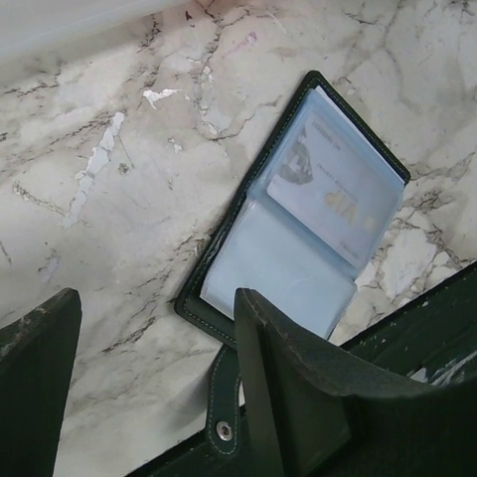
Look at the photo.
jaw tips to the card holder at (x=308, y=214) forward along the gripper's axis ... 88 millimetres.
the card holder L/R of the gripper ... Right.
